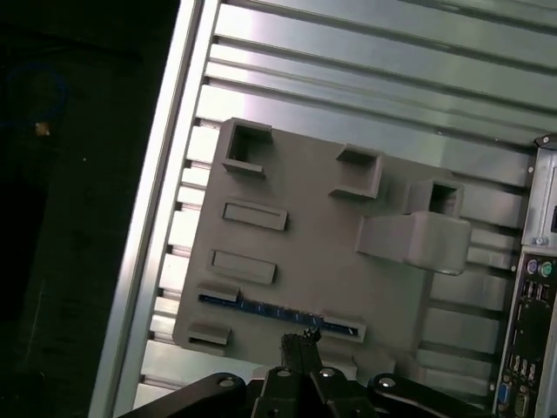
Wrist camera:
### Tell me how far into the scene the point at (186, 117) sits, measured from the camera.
31.8 centimeters

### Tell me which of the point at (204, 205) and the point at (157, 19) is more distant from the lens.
the point at (157, 19)

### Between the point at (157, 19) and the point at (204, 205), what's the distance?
111.4 centimeters

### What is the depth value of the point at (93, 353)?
109.6 centimeters

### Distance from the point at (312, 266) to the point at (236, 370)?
11.8 centimeters

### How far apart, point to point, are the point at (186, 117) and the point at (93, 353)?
107.1 centimeters

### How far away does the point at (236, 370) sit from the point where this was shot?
31.1 centimeters

